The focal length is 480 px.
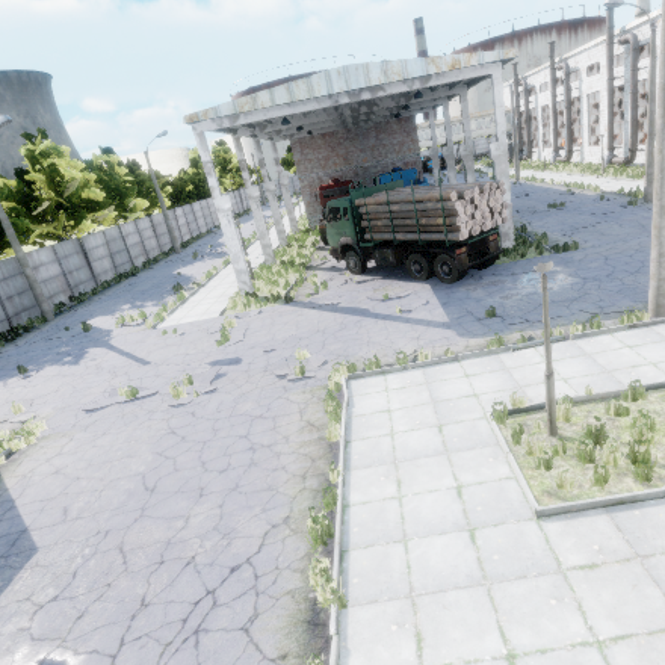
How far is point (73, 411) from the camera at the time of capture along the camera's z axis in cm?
1515

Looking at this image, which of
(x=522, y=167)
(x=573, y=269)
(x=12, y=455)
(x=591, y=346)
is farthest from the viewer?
(x=522, y=167)

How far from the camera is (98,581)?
8021mm

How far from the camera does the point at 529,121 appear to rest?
63.9 m

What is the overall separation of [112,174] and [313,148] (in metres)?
20.1

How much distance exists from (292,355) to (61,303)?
2245cm

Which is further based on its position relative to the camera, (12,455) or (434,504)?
(12,455)

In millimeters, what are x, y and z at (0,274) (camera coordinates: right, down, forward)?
(-17330, -3028, 27314)

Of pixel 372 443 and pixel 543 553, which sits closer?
pixel 543 553

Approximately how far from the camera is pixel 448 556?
672 centimetres

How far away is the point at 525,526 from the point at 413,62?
19.2 meters

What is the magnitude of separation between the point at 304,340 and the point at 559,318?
8212mm

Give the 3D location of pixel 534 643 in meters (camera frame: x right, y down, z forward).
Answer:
(2.33, 3.58, 5.29)

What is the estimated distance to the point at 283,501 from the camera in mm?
8812

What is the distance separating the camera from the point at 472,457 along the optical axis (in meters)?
8.69

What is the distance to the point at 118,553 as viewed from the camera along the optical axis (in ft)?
28.0

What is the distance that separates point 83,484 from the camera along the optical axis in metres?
11.0

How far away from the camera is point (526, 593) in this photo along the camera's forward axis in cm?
589

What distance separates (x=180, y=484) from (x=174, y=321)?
45.9ft

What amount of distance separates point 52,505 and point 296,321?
10.4 metres

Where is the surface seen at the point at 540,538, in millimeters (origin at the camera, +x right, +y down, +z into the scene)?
(2990, 2957, 6610)

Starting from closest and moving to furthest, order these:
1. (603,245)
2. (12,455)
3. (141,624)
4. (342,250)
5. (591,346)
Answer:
(141,624)
(591,346)
(12,455)
(603,245)
(342,250)

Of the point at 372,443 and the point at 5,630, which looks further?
the point at 372,443
